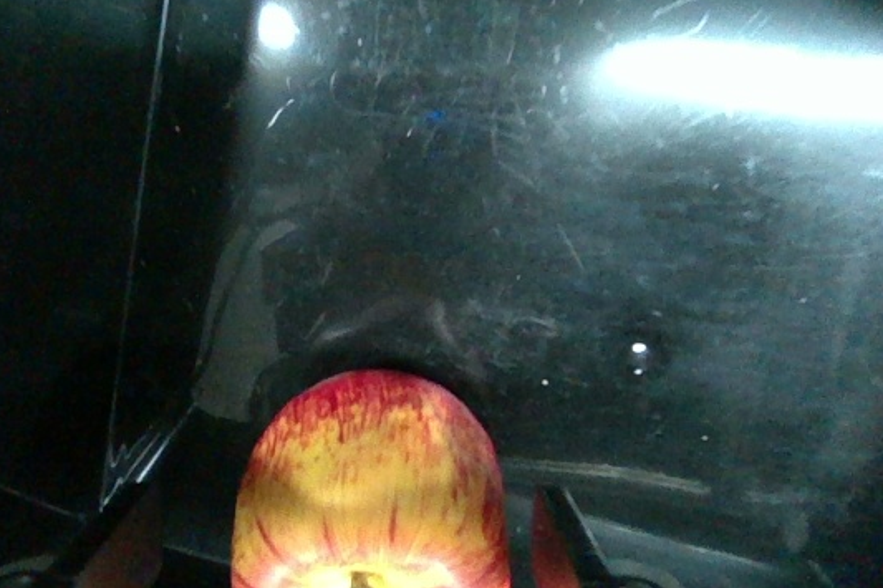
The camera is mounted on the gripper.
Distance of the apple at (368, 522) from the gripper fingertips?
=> Straight-line range from the fingertips to the apple at (368, 522): 3.4 cm.
